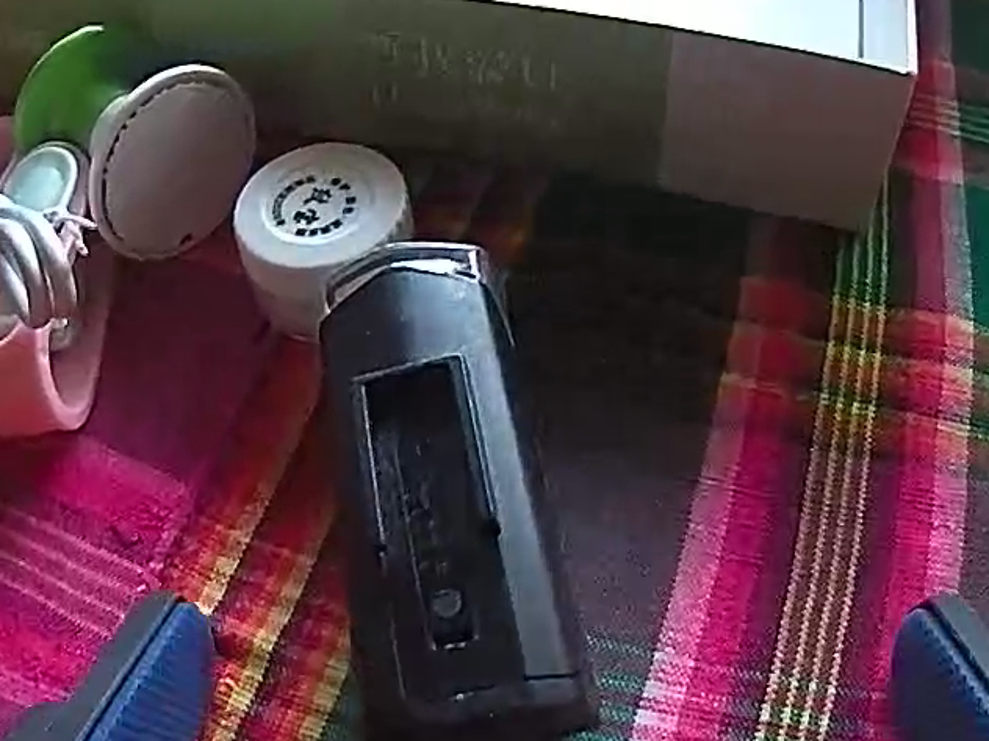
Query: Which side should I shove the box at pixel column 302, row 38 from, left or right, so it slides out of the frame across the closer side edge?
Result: Right.
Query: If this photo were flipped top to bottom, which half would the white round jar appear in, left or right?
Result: Left.
